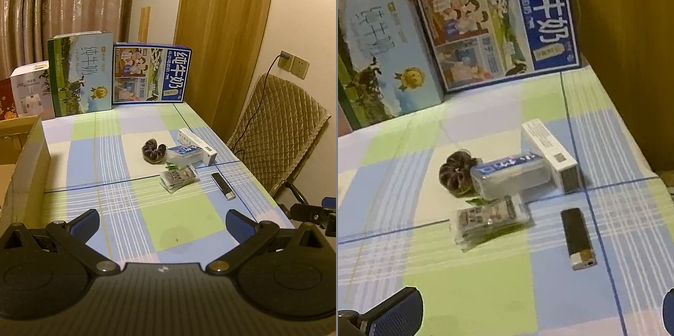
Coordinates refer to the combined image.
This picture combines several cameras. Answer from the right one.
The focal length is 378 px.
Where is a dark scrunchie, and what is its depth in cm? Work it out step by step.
Pixel: (455, 173)
Edges: (457, 197), (460, 150)
Size in the image = √((460 − 457)² + (197 − 150)²) = 47 px
Physical size ≈ 6.5 cm
Depth = focal length × physical size / size in the image = 378 × 6.5 / 47 = 52.3 cm
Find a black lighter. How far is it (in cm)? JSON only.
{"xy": [578, 239], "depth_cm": 39.8}
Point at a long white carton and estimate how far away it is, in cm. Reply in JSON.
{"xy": [551, 149], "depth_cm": 46.5}
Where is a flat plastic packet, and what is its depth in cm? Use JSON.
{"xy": [489, 220], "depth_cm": 42.2}
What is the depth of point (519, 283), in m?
0.38
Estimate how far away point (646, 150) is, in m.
1.01
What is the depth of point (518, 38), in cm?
67.2
